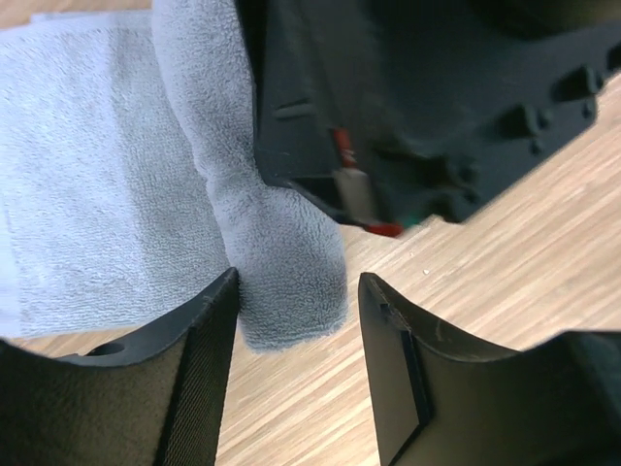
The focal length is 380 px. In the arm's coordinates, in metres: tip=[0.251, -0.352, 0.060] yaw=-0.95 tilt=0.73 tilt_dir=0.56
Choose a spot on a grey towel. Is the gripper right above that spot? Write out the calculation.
Grey towel: at (113, 145)
Spot straight below the gripper: (302, 281)
Error right in the picture ≈ -0.087 m
Error up in the picture ≈ 0.055 m
Picture right, in the arm's axes = (cos(yaw), sin(yaw)) = (cos(-0.95), sin(-0.95)) = (0.582, -0.813)
Picture up, in the arm's axes = (-sin(yaw), cos(yaw)) = (0.813, 0.582)
Move = error right · picture right + error up · picture up = -0.087 · (0.582, -0.813) + 0.055 · (0.813, 0.582) = (-0.006, 0.103) m
Target = tip + move = (0.251, -0.352) + (-0.006, 0.103) = (0.245, -0.249) m
Length of the move = √((-0.006)² + 0.103²) = 0.103 m
Lined up (within 0.02 m)? 0.103 ≥ 0.02, so no
